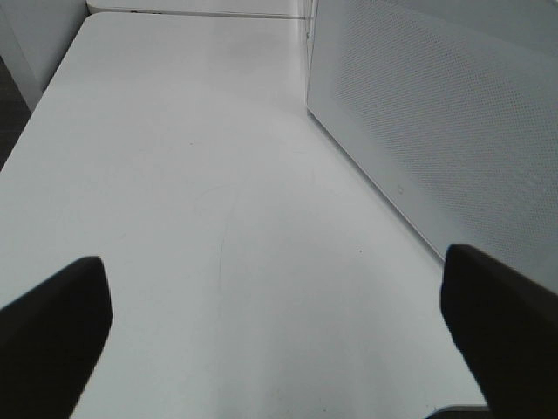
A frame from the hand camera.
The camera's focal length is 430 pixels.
Would point (494, 44) be farther from the viewpoint than point (434, 98)? Reply YES or NO.
=> NO.
I want to know how far point (94, 168) is from the camera.
=> 19.0 inches.
Compute the norm of the vector from point (434, 98) to point (451, 98).
=> 0.7 inches.
Tell me how far into the scene point (454, 223) sits, measured from the camera.
=> 14.9 inches.
Figure out whether point (451, 98) or point (512, 366) is nearer the camera.
=> Point (512, 366).
What's the depth to point (128, 34)?
=> 25.8 inches.
